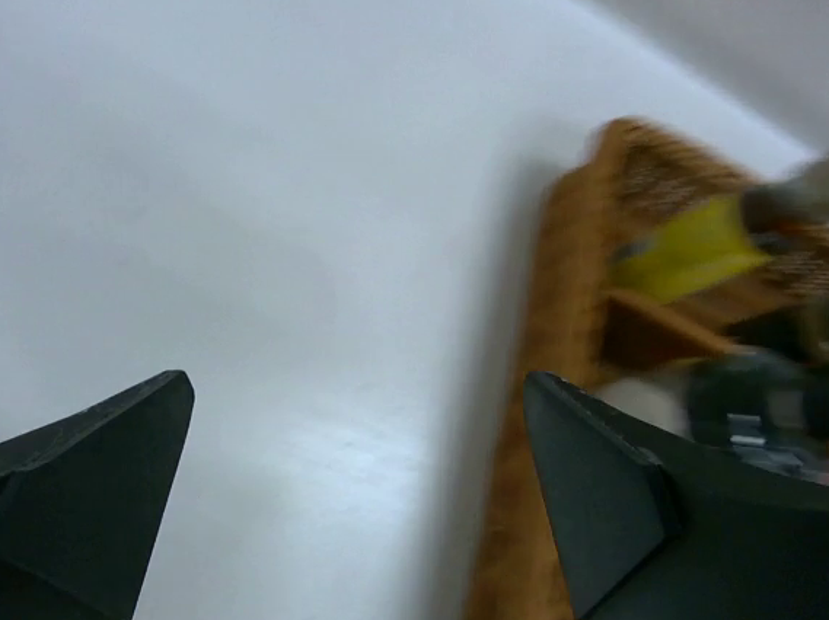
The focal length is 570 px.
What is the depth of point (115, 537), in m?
0.108
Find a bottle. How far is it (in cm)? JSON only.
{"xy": [727, 233], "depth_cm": 26.3}
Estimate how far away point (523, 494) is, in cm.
24.8
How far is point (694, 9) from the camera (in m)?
0.472
